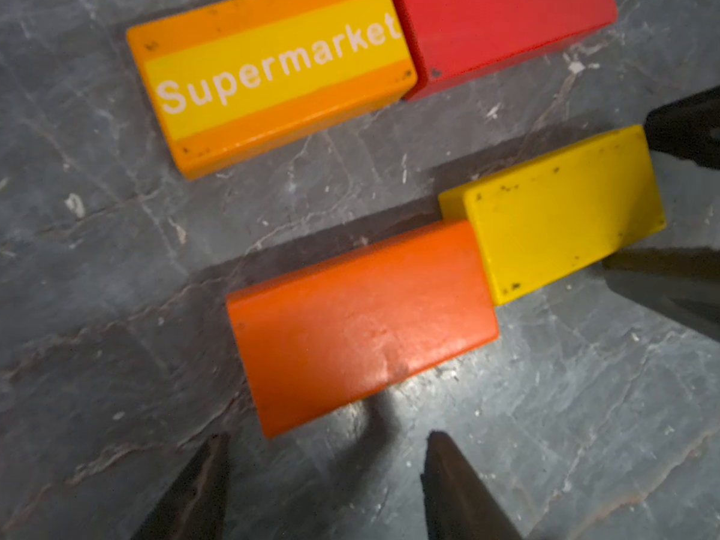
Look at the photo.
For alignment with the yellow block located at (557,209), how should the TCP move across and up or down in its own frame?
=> right by 2.4 inches, then up by 1.8 inches
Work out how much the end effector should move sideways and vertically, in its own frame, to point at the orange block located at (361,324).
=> right by 0.3 inches, then up by 1.2 inches
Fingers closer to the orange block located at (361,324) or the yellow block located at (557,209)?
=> orange block
